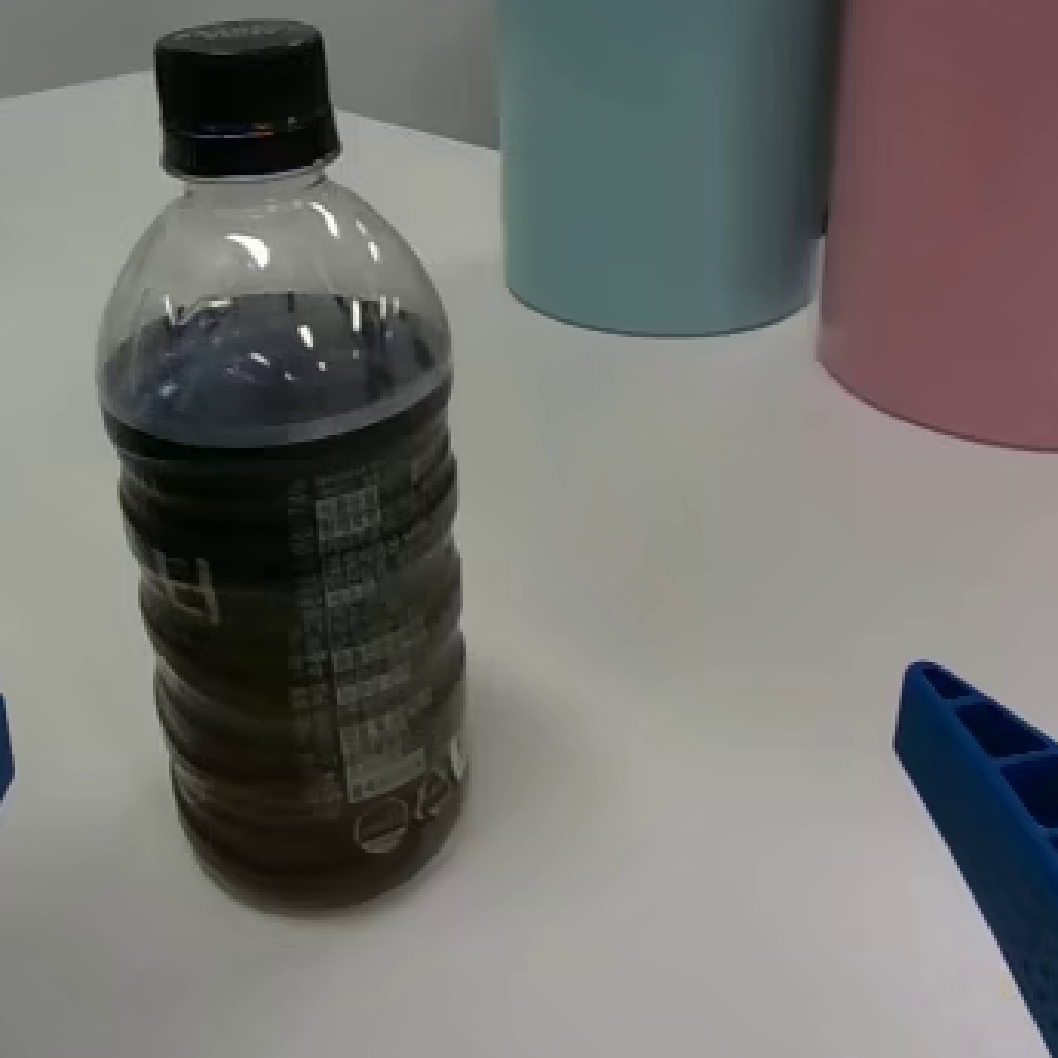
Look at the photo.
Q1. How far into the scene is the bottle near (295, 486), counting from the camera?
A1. Close to 215 mm.

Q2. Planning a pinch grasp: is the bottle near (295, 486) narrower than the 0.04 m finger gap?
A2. Nope

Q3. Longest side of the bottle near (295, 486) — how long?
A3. 182 mm end to end.

